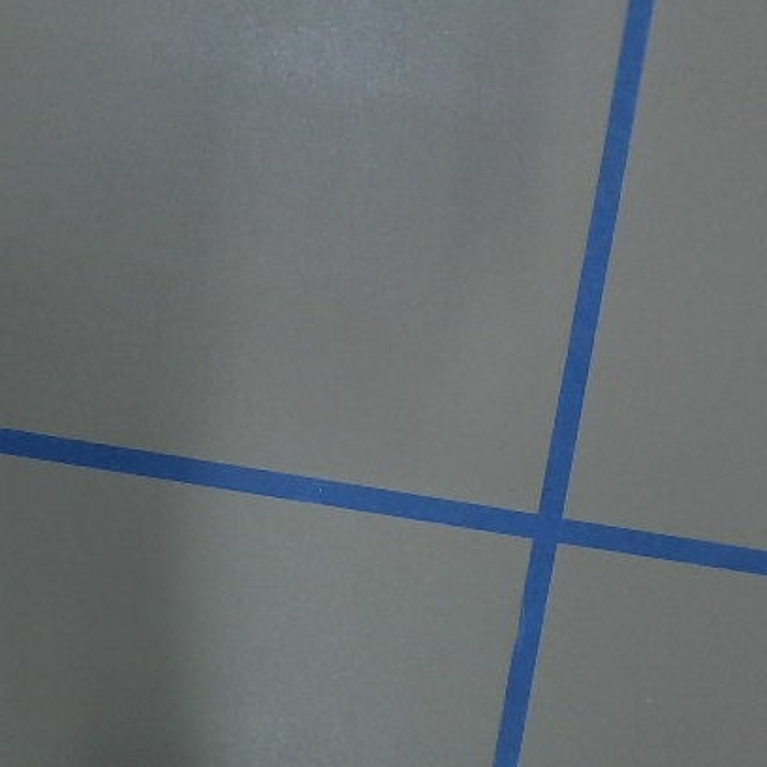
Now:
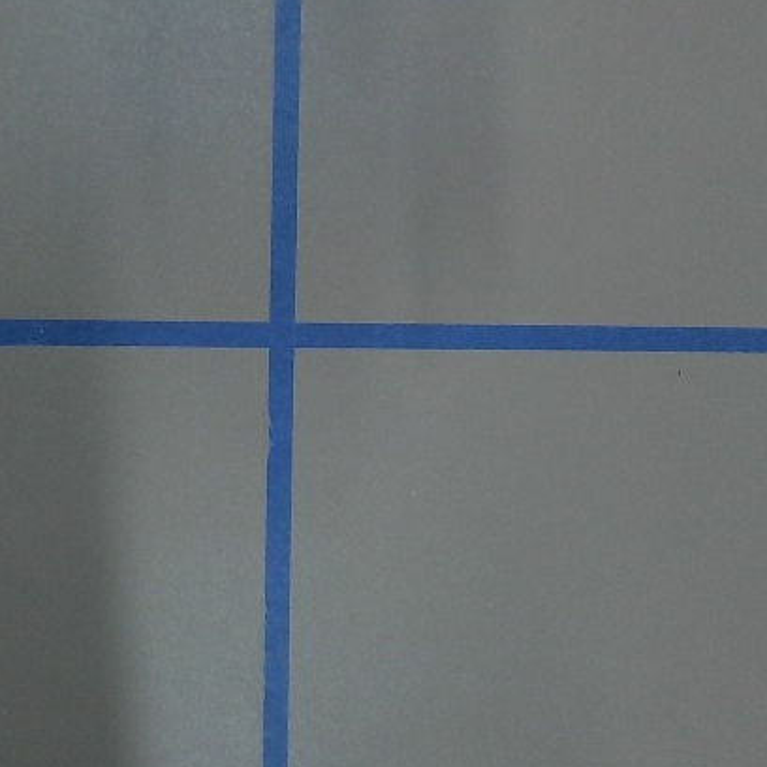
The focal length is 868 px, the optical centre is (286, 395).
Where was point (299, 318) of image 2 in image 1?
[567, 515]
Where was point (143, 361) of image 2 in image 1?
[410, 534]
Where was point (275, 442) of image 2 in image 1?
[523, 631]
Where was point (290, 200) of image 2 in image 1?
[577, 399]
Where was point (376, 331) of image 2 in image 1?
[639, 538]
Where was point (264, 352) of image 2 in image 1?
[527, 542]
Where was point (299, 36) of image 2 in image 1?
[612, 244]
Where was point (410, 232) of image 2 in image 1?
[688, 447]
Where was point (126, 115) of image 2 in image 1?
[435, 296]
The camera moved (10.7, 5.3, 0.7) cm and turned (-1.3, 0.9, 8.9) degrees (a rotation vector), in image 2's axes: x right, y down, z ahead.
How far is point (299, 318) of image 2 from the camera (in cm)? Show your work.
Same point in image 1: (567, 515)
Lens distortion: small
Without the rotation = (567, 515) rotated by (1.3, -0.9, -8.9) degrees = (565, 451)
Disparity in x = 565 − 299 = 266 px
Pixels from centre = 565 − 286 = 279 px
Depth = (focal length × move right − pixels from centre × move ahead) / disparity = (868 × 10.7 − 279 × 0.7) / 266 = (9287.6 − 195.3) / 266 = 9092.3 / 266 = 34.2 cm
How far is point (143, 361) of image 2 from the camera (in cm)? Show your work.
Same point in image 1: (410, 534)
Lens distortion: small
Without the rotation = (410, 534) rotated by (1.3, -0.9, -8.9) degrees = (414, 494)
Disparity in x = 414 − 143 = 271 px
Pixels from centre = 414 − 286 = 128 px
Depth = (focal length × move right − pixels from centre × move ahead) / disparity = (868 × 10.7 − 128 × 0.7) / 271 = (9287.6 − 89.6) / 271 = 9198 / 271 = 33.9 cm
